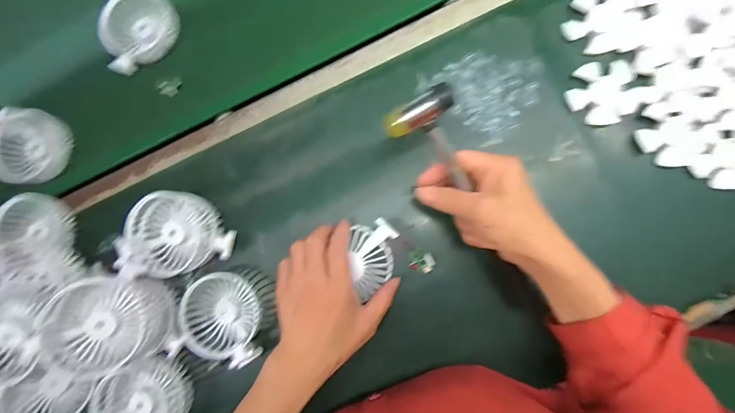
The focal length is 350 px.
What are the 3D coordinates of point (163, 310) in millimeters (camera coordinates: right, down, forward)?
(-228, 116, 396)

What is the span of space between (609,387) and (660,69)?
33.7cm

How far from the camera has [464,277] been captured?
0.442 m

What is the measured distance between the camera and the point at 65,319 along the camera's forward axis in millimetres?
366

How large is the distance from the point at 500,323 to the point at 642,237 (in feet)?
0.607

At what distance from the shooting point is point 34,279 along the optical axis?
0.390 meters

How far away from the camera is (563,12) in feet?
1.334

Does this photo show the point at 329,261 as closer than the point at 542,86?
Yes

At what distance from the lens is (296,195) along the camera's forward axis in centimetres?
43.2

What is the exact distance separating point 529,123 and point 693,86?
170mm

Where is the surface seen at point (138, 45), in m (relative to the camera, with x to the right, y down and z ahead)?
(-0.290, -0.205, 0.450)

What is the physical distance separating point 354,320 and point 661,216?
14.14 inches

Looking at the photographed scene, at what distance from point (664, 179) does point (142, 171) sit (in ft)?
2.045

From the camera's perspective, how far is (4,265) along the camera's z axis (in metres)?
0.379

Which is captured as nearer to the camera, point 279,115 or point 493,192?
point 493,192

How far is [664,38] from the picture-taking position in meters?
0.387

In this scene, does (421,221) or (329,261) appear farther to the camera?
(421,221)

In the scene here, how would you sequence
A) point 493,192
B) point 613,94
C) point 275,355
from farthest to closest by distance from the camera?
point 613,94 → point 275,355 → point 493,192

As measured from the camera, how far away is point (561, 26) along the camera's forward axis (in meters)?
0.406

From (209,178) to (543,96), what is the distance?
1.319ft

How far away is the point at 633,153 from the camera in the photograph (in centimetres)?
39.1

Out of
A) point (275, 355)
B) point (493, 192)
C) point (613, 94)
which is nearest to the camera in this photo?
point (493, 192)

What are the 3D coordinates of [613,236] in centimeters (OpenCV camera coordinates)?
(28.3, 3.5, 40.7)
